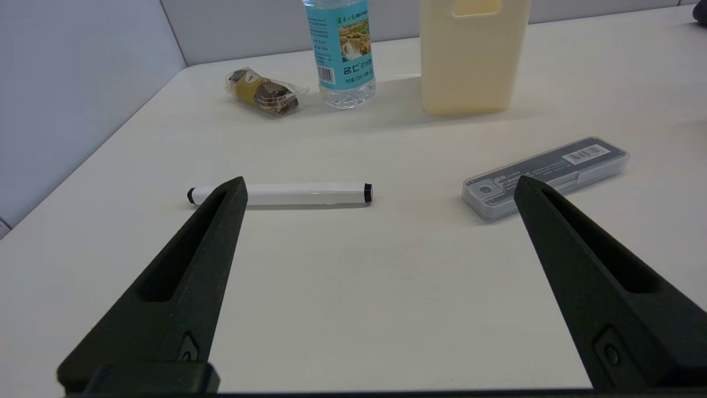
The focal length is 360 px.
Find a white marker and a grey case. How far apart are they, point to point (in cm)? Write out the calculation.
White marker: pixel (279, 194), depth: about 28.2 cm
Grey case: pixel (545, 169), depth: about 26.1 cm
Difference across the image: about 20.1 cm
Depth difference = 28.2 - 26.1 = 2.1 cm
Straight-line distance = sqrt(difference across the image^2 + depth difference^2) = sqrt(20.1^2 + 2.1^2) = 20.2 cm
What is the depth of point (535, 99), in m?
0.377
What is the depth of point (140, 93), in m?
0.498
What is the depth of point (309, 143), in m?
0.361
